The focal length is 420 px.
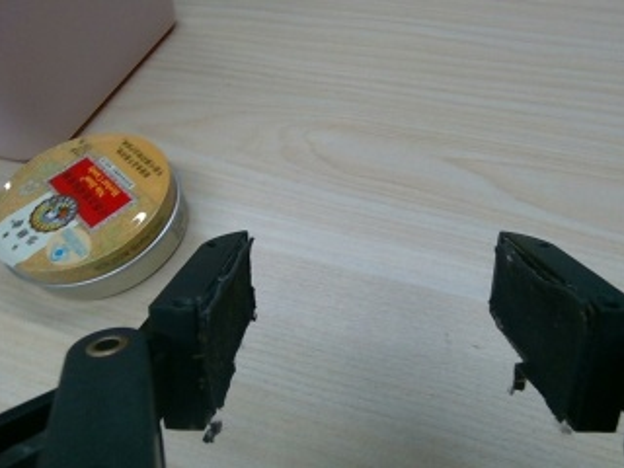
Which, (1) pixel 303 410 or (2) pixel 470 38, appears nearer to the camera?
(1) pixel 303 410

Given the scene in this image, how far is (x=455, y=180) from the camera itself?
0.621 ft

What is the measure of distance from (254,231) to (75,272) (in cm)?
6.7

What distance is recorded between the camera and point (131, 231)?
15.5 cm

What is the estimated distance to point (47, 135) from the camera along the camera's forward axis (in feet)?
0.68

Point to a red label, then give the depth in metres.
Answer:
[82,213], 0.161 metres

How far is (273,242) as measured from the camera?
0.18 meters

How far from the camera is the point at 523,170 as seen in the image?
19.0 centimetres

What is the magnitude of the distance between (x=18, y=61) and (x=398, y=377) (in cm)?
20.3

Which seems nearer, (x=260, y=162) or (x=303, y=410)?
(x=303, y=410)

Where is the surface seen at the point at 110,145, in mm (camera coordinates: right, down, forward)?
(-85, -37, 182)

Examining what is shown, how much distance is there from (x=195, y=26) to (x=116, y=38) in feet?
0.21

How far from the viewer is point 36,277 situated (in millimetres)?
151

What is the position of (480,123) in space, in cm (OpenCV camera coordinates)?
(8.5, -5.5, 20.9)

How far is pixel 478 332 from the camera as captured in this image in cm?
14.9

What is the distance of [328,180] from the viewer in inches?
7.65

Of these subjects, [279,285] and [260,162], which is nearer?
[279,285]

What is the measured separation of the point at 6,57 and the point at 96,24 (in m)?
0.05
